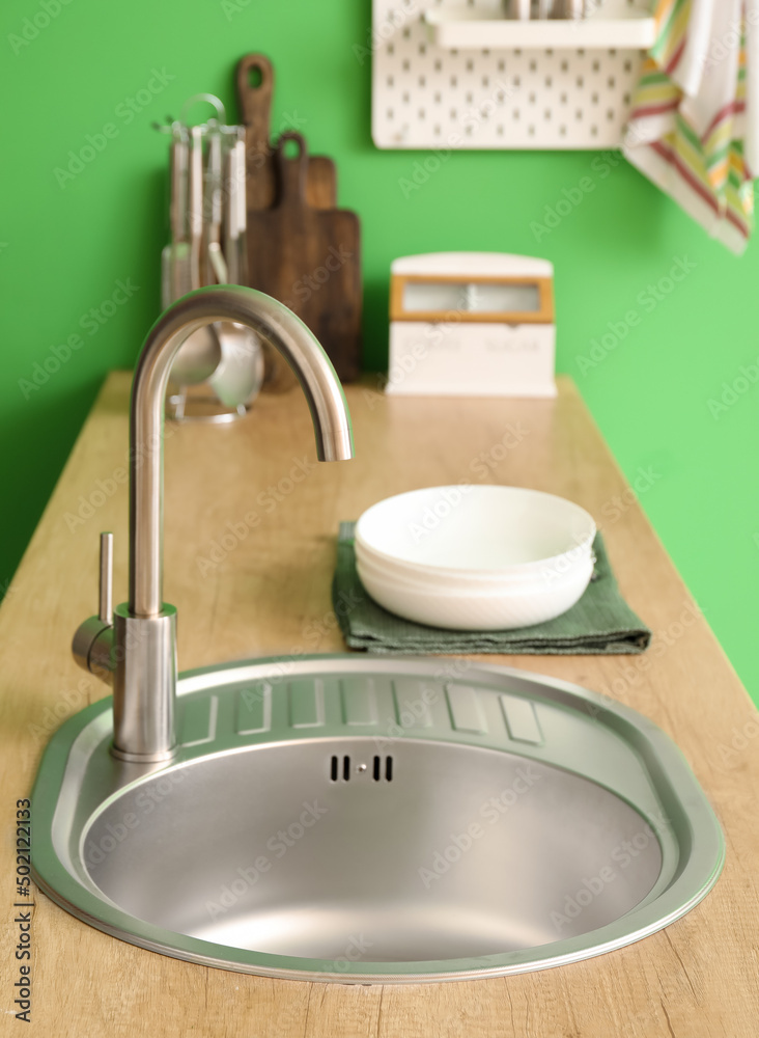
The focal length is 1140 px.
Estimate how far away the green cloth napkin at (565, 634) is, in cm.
110.1
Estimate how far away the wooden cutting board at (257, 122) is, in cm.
196.8
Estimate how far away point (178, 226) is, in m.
1.83
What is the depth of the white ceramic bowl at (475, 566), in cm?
120.5
